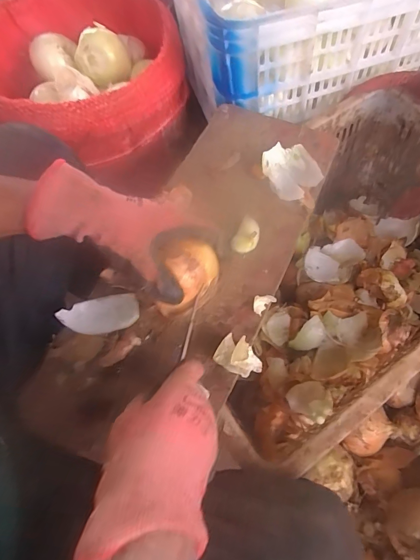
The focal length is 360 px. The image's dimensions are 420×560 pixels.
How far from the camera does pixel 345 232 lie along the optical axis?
2.132 feet

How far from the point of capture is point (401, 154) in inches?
23.12

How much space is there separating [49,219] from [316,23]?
41.3 cm

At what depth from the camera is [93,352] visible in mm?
416

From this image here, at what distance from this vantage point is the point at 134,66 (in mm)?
626

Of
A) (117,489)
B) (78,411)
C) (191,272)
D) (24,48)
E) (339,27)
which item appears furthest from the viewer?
(24,48)

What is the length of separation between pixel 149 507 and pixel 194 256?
0.201 metres

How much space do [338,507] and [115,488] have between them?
178 millimetres

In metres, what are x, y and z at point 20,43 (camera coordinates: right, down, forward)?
(-0.314, -0.407, 0.654)

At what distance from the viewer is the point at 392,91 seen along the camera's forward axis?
525 mm

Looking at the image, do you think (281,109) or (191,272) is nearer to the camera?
(191,272)

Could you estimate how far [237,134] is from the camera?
0.519m

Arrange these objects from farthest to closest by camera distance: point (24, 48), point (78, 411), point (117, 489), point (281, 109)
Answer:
point (24, 48) > point (281, 109) > point (78, 411) > point (117, 489)

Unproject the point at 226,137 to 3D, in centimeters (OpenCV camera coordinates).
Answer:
(2.9, -21.2, 52.0)

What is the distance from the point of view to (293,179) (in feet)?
1.572

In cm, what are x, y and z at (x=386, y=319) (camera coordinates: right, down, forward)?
(25.2, 5.5, 47.2)

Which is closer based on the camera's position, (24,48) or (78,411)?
(78,411)

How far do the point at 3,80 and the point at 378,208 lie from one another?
73.0 cm

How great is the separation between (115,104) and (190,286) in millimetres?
312

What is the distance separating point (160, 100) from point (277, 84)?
17.9 cm

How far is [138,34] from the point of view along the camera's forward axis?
0.626 meters

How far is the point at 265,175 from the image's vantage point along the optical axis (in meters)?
0.472

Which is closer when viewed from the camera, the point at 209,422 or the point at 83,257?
the point at 209,422
